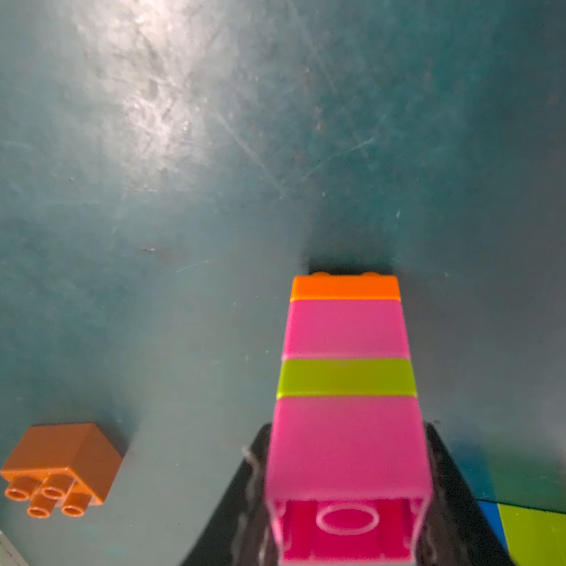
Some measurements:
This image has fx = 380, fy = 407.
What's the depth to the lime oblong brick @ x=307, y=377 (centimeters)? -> 8.8 cm
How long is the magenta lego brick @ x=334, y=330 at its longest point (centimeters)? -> 3.1 cm
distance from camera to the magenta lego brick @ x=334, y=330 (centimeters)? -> 9.9 cm
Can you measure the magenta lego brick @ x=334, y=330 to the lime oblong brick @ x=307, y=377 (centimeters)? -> 1.5 cm
